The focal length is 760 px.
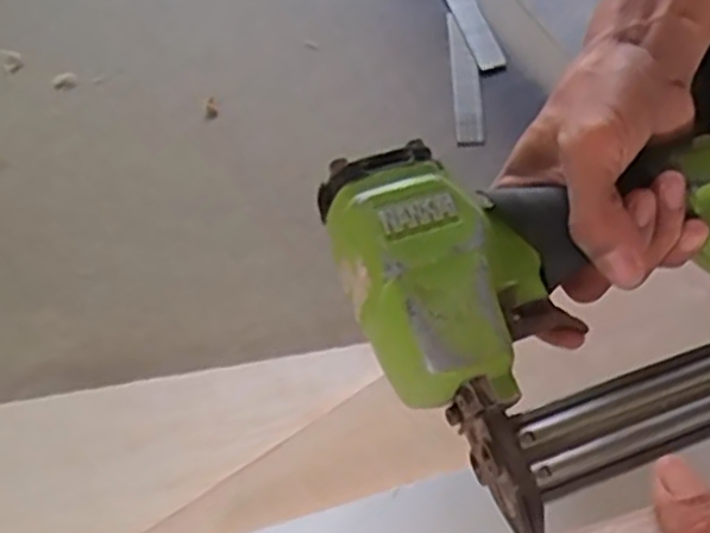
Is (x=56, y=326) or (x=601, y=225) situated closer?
(x=601, y=225)

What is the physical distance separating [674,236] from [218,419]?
24.6cm

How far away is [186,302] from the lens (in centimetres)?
46.3

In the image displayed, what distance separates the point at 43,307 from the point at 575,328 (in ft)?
1.009

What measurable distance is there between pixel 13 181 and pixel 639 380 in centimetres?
39.8

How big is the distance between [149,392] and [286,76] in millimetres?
255

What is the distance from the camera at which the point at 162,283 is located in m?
0.469

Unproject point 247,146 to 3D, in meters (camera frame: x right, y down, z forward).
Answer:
(-0.072, -0.076, 0.530)

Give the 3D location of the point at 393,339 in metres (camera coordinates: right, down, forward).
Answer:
(0.015, 0.031, 0.307)

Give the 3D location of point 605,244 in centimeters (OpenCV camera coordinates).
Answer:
(10.7, -0.8, 32.9)

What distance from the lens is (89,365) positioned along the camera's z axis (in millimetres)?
434

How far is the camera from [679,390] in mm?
322

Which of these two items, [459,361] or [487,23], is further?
[487,23]

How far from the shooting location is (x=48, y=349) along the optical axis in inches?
17.31

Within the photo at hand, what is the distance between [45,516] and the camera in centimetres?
37.4

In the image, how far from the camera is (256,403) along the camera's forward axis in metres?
0.410

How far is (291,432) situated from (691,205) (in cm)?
22.3

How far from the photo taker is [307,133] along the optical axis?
537 millimetres

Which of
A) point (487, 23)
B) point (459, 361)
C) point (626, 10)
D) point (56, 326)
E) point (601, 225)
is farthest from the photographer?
point (487, 23)

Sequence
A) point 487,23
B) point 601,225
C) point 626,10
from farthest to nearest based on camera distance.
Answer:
point 487,23 → point 626,10 → point 601,225

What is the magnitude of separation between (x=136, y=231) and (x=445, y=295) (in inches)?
10.06

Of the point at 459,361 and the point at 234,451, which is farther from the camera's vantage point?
the point at 234,451

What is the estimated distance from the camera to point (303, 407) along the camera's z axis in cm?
40.9
